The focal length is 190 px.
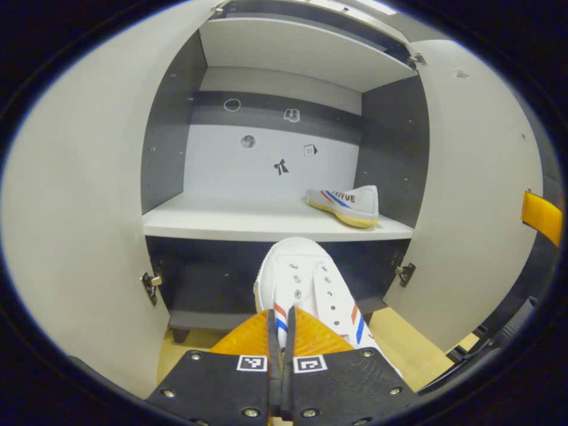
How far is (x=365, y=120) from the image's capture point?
0.619 m

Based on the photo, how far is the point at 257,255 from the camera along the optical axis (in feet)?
1.700

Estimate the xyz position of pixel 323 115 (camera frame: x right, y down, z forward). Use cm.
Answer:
(14.6, -40.6, 60.1)

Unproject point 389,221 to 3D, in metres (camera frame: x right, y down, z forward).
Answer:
(0.282, 0.025, 0.452)

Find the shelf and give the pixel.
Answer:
(241, 217)

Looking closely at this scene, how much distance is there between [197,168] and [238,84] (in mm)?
362

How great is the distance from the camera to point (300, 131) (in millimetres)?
599

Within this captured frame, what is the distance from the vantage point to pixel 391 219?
47.9 cm

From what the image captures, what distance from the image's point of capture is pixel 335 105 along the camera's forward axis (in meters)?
0.601

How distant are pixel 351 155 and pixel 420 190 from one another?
1.169ft

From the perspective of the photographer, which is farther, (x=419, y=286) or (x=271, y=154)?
(x=271, y=154)

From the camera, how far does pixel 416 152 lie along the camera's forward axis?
0.404m

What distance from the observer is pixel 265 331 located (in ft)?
0.322

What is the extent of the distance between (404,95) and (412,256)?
56.5 centimetres

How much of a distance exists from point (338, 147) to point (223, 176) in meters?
0.436

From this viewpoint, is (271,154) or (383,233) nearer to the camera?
(383,233)

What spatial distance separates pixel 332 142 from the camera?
0.642m

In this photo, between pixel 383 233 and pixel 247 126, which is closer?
pixel 383 233
